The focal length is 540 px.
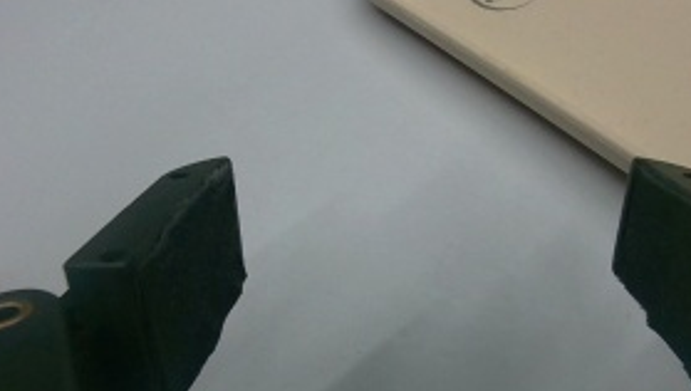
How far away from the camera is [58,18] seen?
0.801 ft

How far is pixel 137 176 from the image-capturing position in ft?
0.582

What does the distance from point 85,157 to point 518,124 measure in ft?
0.466

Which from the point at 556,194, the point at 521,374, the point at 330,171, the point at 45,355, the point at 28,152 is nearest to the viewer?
the point at 45,355

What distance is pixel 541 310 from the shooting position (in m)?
0.124

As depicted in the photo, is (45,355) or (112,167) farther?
(112,167)

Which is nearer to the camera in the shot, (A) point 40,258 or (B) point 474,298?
(B) point 474,298

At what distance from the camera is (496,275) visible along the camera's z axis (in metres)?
0.132

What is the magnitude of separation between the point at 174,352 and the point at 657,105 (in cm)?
14.3

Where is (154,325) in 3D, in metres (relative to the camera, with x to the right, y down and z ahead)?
(-0.026, 0.018, 0.076)

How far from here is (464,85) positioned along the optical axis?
0.572 ft

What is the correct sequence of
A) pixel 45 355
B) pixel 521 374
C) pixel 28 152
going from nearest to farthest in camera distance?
pixel 45 355
pixel 521 374
pixel 28 152

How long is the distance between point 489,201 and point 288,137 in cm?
6.8

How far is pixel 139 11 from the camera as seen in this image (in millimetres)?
236

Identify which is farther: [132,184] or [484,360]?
[132,184]

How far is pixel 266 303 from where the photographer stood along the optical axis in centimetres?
14.1

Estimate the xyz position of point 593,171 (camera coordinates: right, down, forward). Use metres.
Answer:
(0.069, -0.007, 0.144)

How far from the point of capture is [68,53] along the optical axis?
0.227 metres

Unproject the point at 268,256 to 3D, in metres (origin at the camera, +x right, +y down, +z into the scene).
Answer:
(-0.021, 0.017, 0.150)

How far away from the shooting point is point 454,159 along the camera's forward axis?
15.7cm

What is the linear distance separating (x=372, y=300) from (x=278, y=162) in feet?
0.188

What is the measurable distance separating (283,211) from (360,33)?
0.265ft
